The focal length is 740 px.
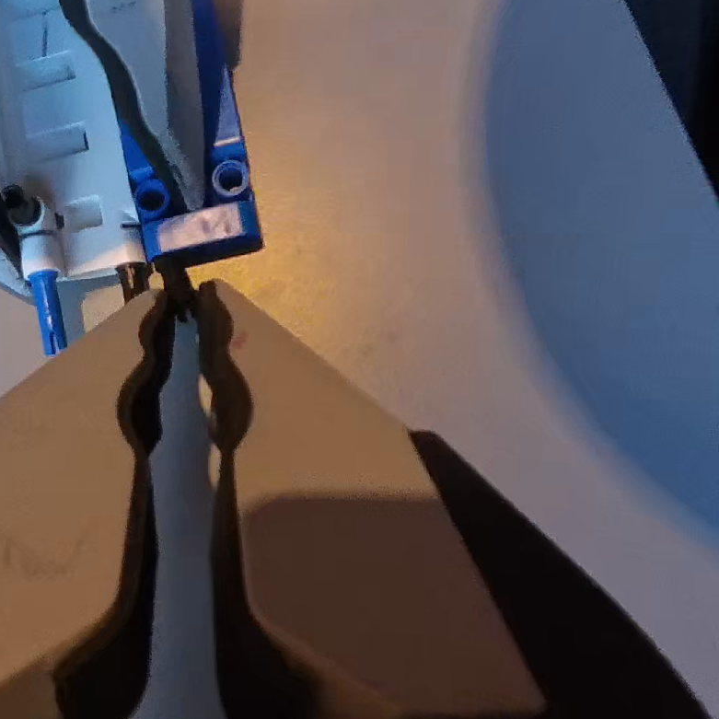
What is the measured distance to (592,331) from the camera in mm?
158

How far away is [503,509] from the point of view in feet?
0.296

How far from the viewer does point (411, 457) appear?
0.096m

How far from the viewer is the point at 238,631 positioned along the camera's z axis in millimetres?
74
